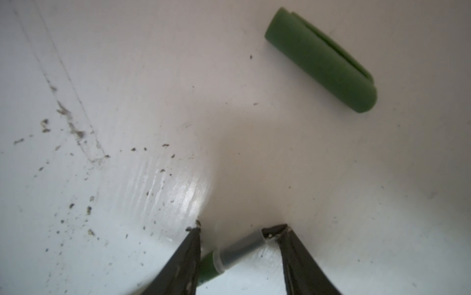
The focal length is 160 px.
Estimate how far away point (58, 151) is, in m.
0.09
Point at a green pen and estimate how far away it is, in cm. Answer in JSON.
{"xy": [208, 264], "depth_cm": 9.5}
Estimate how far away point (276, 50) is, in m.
0.08
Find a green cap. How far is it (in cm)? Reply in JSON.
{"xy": [320, 59], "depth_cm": 7.3}
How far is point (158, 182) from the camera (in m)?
0.09
